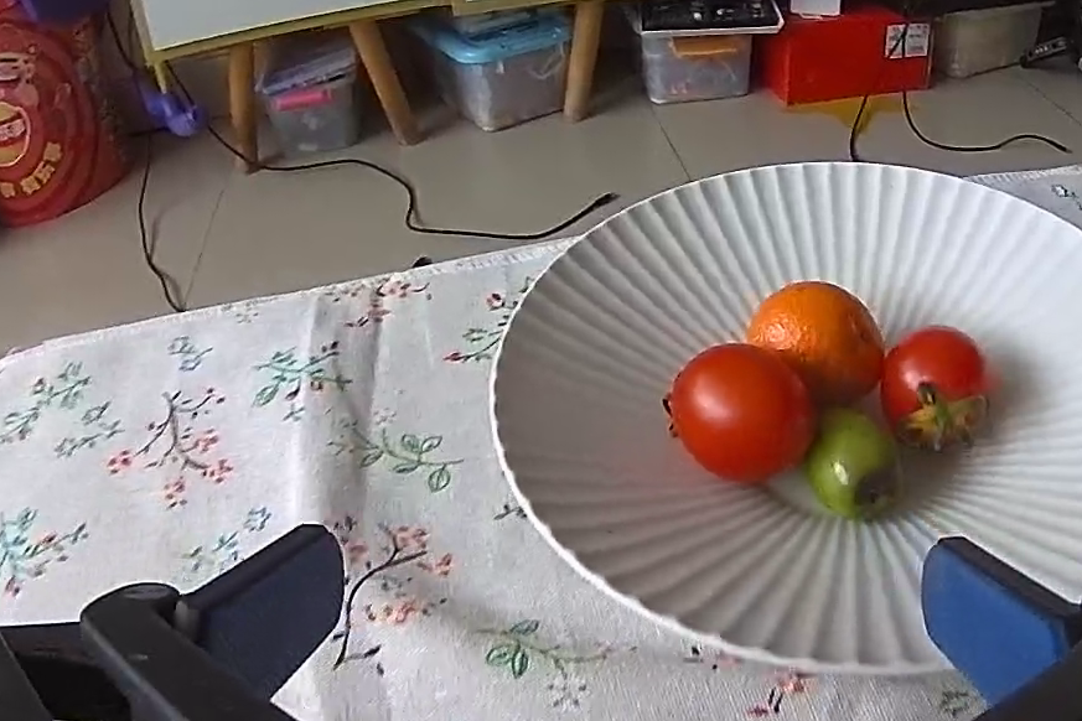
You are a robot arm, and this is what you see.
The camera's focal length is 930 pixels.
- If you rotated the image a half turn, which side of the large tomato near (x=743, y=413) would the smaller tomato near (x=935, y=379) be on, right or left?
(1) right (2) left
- (2)
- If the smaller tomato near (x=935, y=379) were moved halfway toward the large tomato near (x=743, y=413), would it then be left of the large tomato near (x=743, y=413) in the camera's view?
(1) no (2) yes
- (1)
